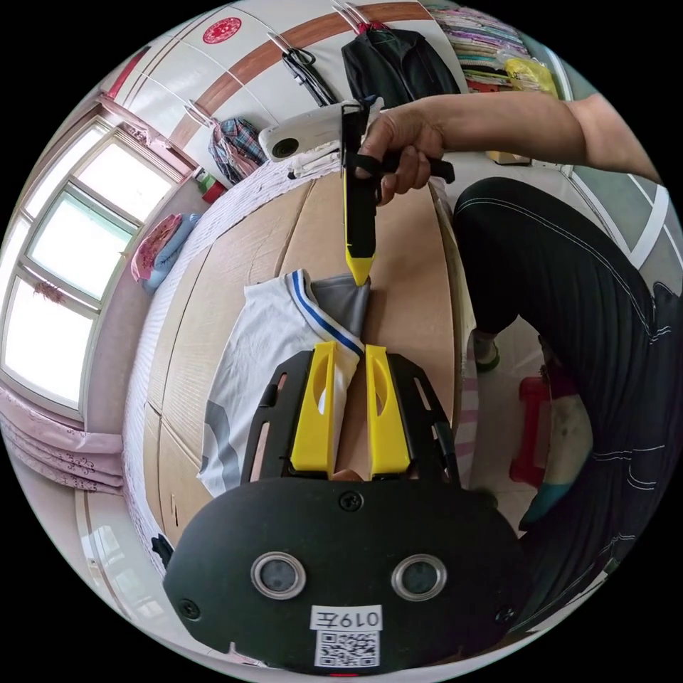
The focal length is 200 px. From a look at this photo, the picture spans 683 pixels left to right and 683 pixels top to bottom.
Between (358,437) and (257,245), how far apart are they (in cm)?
61.7

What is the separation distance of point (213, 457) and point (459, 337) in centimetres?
56.2

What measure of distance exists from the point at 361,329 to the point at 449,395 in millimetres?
149

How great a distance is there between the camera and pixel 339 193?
45.3cm

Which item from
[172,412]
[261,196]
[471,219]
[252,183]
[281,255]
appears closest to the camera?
[471,219]

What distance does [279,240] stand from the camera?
49.8 cm

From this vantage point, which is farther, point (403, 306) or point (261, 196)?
point (261, 196)

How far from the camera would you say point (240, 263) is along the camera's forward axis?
1.894 feet

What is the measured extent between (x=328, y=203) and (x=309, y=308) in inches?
14.61

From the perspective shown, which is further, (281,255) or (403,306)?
(281,255)

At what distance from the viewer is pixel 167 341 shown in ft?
2.632

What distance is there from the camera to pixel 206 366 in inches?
19.70

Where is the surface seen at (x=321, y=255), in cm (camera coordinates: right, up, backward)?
(-5.3, 19.9, -39.8)

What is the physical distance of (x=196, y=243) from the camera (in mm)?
1267

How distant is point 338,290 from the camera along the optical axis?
30.8cm

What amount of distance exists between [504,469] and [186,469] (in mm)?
1491

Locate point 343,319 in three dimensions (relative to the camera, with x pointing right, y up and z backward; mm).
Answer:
(-4, 43, -292)

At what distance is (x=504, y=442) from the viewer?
2.730 feet

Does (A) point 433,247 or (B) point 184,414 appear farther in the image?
(B) point 184,414

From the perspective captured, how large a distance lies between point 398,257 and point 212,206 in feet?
8.084

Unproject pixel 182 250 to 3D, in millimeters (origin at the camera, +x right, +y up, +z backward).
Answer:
(-1774, 1053, -1574)

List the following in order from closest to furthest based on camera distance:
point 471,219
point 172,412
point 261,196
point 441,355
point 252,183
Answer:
point 441,355 → point 471,219 → point 172,412 → point 261,196 → point 252,183

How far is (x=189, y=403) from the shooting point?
51.4 centimetres
